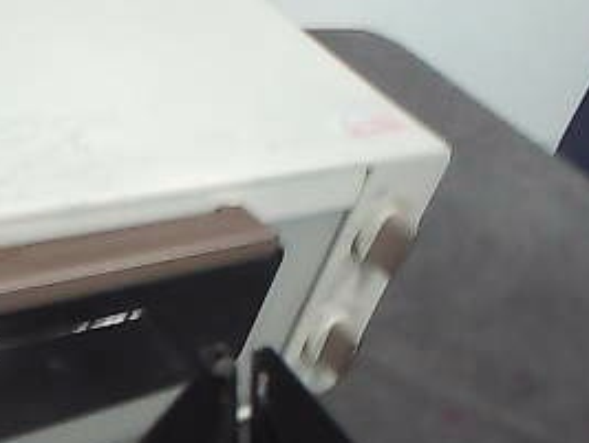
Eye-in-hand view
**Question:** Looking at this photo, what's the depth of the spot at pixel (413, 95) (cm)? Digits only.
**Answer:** 111.8

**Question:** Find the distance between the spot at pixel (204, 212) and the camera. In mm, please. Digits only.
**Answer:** 416

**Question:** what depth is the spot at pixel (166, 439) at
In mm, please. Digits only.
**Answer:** 98

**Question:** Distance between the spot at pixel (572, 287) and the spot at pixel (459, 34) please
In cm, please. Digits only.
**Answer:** 63.0

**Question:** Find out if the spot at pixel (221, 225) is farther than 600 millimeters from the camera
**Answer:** No.

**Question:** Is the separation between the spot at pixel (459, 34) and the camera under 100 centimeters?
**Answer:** No.

